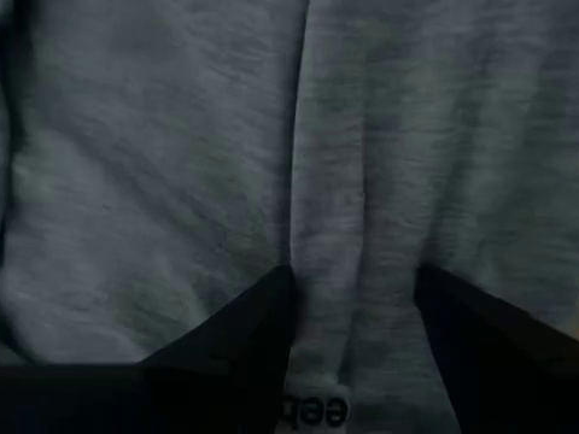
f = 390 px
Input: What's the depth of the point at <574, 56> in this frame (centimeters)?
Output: 8
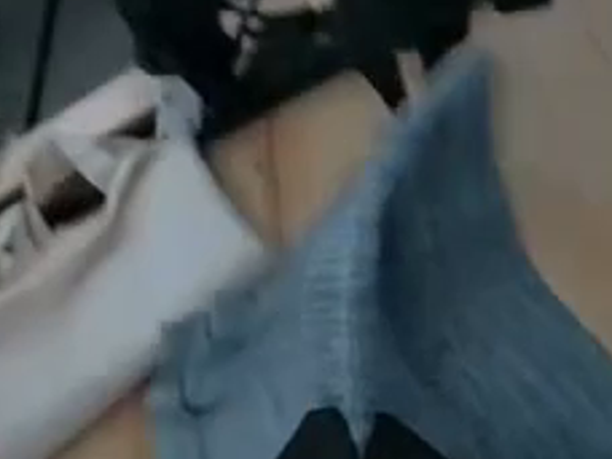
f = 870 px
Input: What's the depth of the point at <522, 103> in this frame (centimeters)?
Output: 64
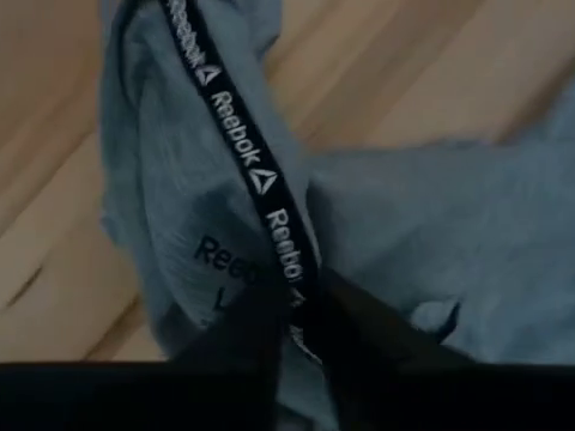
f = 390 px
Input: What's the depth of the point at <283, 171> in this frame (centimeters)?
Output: 10
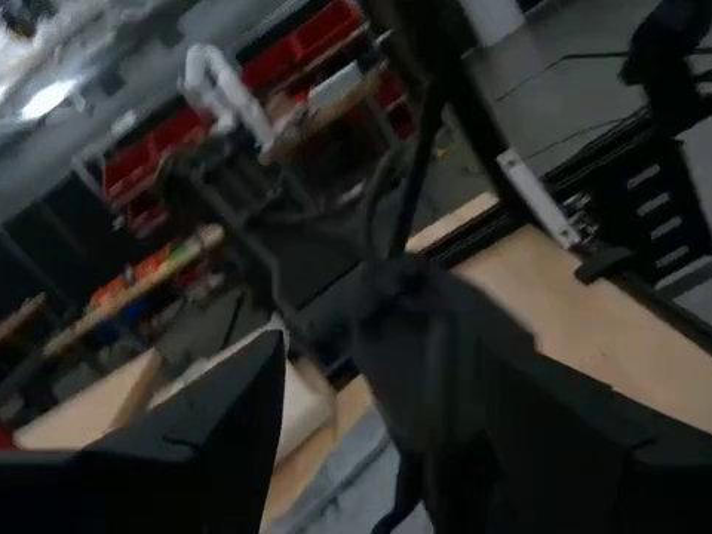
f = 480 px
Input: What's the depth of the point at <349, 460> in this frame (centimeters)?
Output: 49
